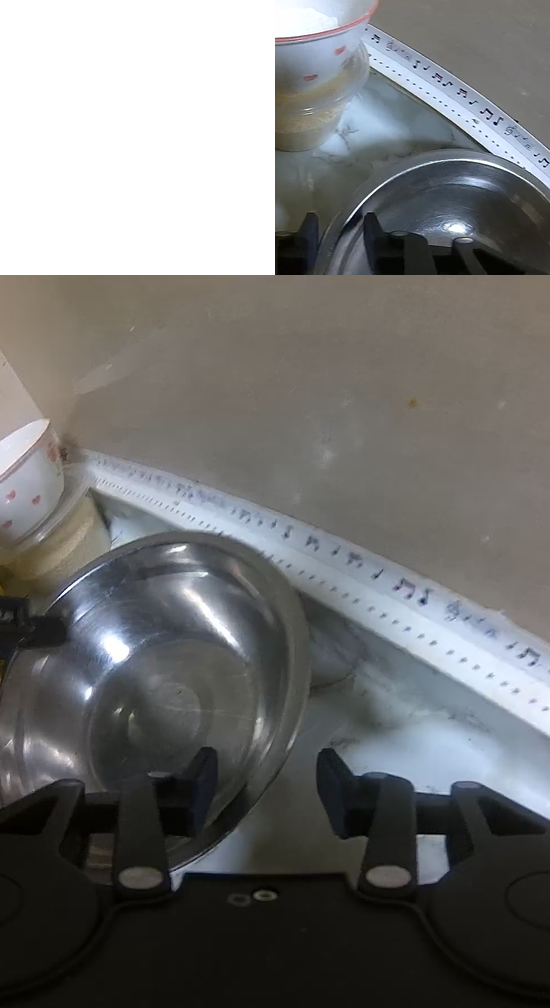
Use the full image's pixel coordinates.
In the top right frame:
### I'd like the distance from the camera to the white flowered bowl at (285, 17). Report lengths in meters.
0.181 meters

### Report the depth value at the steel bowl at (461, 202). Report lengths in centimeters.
19.4 centimeters

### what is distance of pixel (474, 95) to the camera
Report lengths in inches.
8.2 inches

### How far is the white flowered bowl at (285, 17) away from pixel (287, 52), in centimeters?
7.6 centimeters

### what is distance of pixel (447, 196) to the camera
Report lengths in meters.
0.192 meters

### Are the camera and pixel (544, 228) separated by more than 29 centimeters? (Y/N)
N

